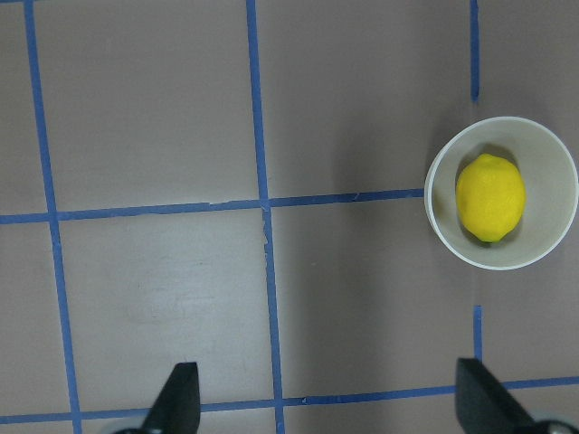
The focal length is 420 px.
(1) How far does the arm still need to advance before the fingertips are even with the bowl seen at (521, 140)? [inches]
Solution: Around 11.4 inches forward.
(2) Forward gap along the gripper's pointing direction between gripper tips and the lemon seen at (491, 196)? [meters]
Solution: 0.275 meters forward.
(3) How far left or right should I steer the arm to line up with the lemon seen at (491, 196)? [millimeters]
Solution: Something like 192 millimeters right.
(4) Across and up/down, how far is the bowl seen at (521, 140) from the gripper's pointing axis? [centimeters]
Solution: Aligning the claw with the bowl seen at (521, 140) in the gripper's frame takes 22.9 centimeters right and 10.9 centimeters up.
